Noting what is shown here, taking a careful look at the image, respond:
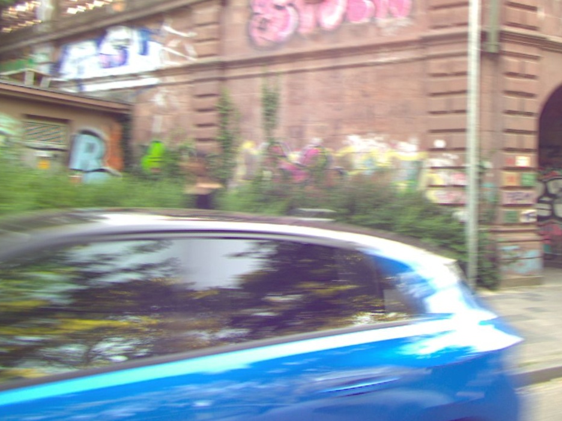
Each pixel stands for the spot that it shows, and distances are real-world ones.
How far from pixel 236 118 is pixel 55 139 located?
3.97 metres

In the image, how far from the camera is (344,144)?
11.3 meters

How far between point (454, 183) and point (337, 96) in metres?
2.79

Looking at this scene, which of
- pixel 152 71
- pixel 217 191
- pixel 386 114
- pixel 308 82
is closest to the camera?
pixel 217 191

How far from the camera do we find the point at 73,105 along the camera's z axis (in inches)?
517

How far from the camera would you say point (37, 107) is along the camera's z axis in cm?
1236

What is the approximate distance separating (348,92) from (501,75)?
9.17 ft

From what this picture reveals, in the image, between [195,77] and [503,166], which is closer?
[503,166]

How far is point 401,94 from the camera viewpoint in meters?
10.7

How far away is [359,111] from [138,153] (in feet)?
18.2

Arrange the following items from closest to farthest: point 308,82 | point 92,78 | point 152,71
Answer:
1. point 308,82
2. point 152,71
3. point 92,78

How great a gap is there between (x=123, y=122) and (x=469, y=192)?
27.2 feet

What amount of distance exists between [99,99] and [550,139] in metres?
10.0

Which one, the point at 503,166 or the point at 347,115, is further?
the point at 347,115

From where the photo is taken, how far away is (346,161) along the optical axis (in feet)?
37.2

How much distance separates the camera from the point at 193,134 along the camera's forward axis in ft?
42.4

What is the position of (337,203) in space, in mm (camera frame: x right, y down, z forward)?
(1073, -132, 11048)

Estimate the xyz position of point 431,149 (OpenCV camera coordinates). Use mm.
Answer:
(2654, -1041, 10327)

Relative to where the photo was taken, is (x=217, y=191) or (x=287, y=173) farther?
(x=287, y=173)

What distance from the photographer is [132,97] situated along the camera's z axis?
14036mm

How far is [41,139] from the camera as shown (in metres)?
12.6

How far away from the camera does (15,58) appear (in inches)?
635

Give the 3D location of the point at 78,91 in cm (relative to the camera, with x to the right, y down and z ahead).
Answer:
(-432, -245, 1282)
